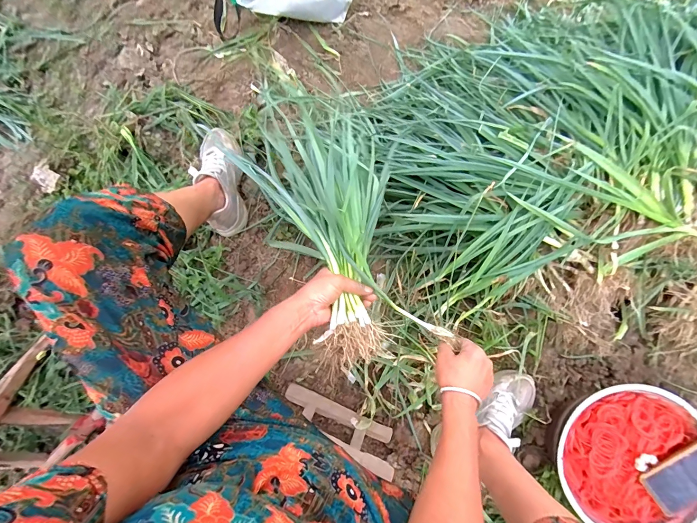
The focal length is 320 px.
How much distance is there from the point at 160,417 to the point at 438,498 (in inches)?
12.24

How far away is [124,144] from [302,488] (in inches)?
33.47

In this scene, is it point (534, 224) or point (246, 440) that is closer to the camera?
point (246, 440)

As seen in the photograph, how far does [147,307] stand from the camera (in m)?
0.371

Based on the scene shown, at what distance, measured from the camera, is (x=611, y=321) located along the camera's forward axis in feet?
2.271

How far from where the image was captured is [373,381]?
2.284ft

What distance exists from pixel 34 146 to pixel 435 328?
107.9 cm

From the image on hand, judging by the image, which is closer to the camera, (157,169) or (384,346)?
(384,346)

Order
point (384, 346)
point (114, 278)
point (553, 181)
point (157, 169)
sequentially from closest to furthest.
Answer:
point (114, 278) → point (553, 181) → point (384, 346) → point (157, 169)

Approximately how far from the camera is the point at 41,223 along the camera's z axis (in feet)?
1.067

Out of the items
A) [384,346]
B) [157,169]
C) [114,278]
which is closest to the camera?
[114,278]

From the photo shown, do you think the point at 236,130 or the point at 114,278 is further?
the point at 236,130

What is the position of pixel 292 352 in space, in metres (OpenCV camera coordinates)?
(-0.125, 0.204, 0.718)

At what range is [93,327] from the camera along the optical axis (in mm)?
332

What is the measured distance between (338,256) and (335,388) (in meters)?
0.350

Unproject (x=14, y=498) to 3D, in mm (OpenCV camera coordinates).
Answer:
(-215, 152, 206)

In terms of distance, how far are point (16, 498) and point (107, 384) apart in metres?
0.152

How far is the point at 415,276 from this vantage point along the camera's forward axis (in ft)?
2.315

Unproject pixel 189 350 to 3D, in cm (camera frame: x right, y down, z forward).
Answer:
(-19.9, 11.2, 40.3)

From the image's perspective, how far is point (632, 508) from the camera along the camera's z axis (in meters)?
0.555

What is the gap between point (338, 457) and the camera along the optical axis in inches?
14.69

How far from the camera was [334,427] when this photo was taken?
2.219 ft

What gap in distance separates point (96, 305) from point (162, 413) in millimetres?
132
